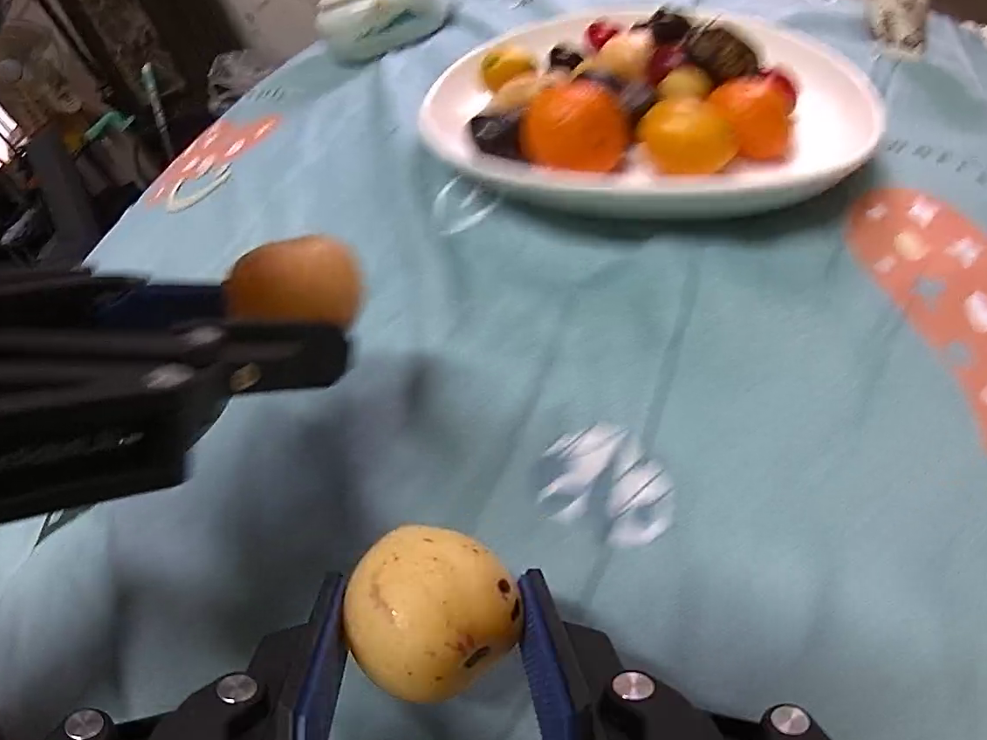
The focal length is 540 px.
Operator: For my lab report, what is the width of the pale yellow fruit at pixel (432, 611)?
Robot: 1.4 inches
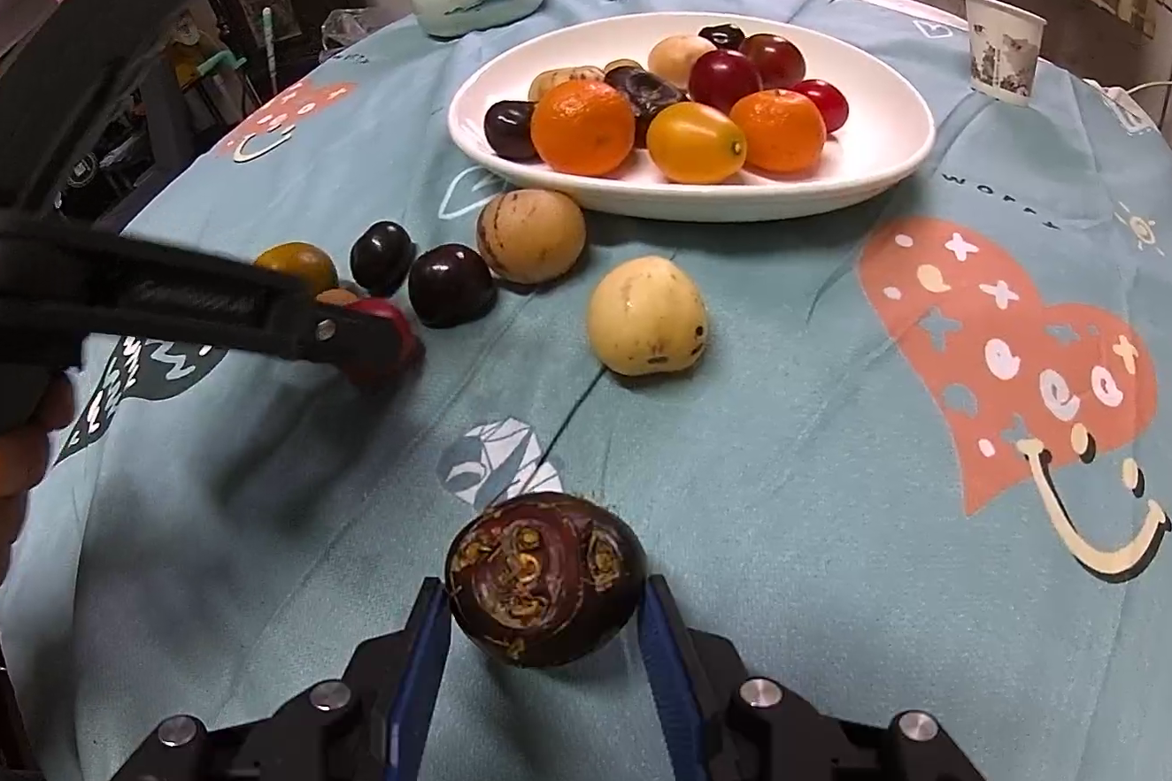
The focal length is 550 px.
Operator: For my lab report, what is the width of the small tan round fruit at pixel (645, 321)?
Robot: 1.4 inches
